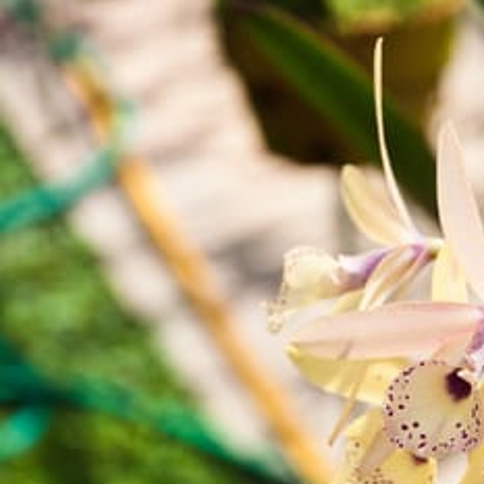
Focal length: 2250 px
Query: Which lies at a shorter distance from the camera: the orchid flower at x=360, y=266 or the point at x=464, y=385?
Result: the point at x=464, y=385
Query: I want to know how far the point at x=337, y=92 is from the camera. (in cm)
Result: About 106.8cm from the camera.
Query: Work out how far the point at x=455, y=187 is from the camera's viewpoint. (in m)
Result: Its depth is about 0.707m.
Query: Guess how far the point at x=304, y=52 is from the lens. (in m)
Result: Looks like 1.056m.
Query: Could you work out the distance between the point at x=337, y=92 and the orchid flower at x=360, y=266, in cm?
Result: 26.8cm or so.
